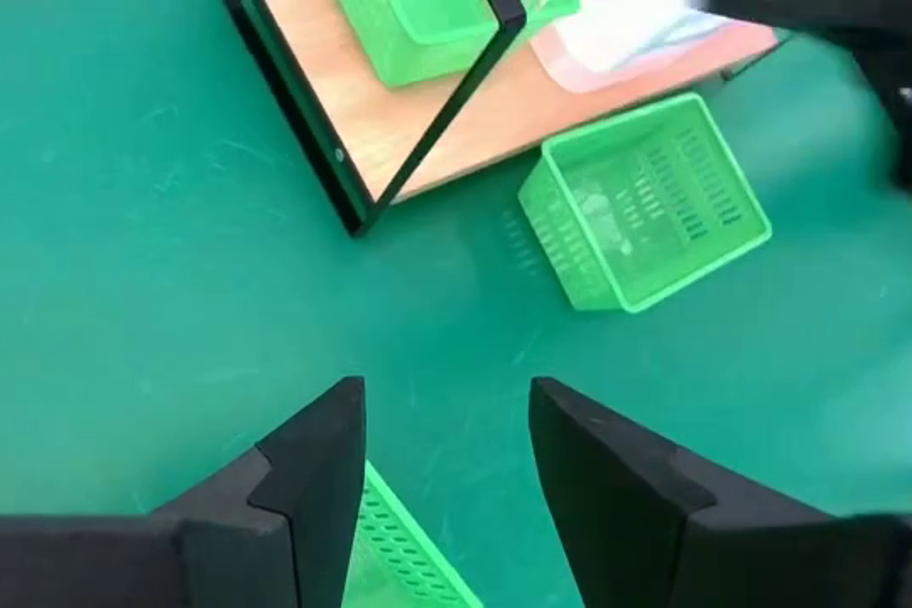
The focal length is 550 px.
Is the gripper going to be short of the green basket at 642,210 even after moving 6 inches in the direction it points? Yes or no?
Answer: Yes.
How should I move, left or right, to get my gripper in line with the green basket at 642,210?
Answer: Right.
